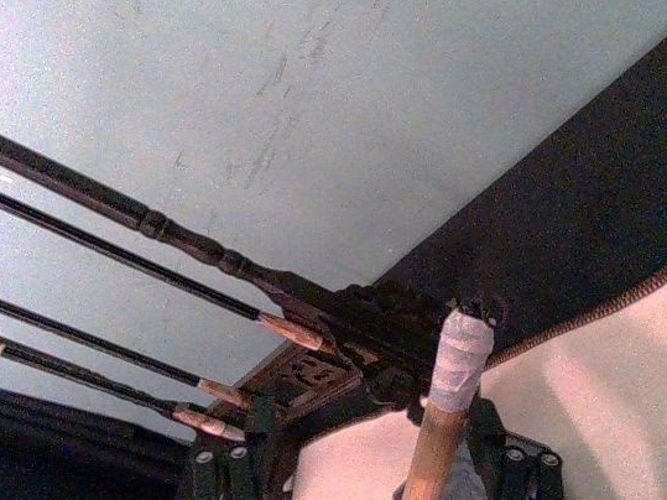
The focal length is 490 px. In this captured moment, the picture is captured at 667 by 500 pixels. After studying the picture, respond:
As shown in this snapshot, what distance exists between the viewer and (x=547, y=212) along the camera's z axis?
0.30m

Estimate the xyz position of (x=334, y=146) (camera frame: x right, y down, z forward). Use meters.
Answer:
(0.001, -0.081, 0.386)

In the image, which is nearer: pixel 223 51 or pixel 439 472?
pixel 439 472

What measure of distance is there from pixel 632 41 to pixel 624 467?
242 mm

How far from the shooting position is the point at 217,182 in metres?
0.44

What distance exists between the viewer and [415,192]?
408 mm

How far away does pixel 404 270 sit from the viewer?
0.46 metres

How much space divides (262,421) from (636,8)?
0.979 ft

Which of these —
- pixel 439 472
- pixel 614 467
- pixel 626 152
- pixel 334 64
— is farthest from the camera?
pixel 334 64

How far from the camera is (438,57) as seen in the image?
1.034ft

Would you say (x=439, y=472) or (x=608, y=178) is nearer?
(x=439, y=472)

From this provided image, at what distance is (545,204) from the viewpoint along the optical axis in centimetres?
30.8

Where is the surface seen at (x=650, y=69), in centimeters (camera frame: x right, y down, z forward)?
(18.3, -10.4, 27.4)

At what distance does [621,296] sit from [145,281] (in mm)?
515

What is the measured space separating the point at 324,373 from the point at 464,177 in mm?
189

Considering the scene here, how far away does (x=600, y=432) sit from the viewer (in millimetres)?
202

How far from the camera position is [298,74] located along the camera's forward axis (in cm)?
34.3

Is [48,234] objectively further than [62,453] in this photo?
No

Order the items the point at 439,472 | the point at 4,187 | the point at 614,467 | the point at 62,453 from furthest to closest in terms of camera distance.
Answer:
the point at 62,453
the point at 4,187
the point at 614,467
the point at 439,472

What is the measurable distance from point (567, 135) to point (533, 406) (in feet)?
0.59

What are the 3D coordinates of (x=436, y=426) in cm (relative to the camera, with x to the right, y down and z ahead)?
(3.4, 5.9, 15.9)

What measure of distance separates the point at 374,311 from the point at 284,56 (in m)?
0.19

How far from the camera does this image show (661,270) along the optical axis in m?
0.20
